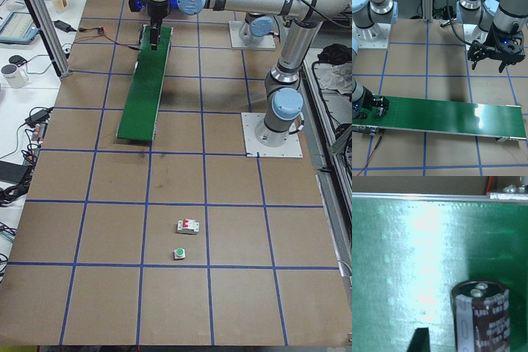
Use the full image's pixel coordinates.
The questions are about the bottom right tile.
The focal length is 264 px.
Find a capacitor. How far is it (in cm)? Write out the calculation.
Location: (481, 332)
Edge pixels: (454, 328), (509, 328)
Size in pixels = 509 - 454 = 55 px
Physical size ≈ 3.0 cm
Depth = focal length * physical size / size in pixels = 264 * 3.0 / 55 = 14.4 cm
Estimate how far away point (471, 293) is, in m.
0.140
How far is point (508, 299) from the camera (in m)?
0.142
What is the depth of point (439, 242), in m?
0.156
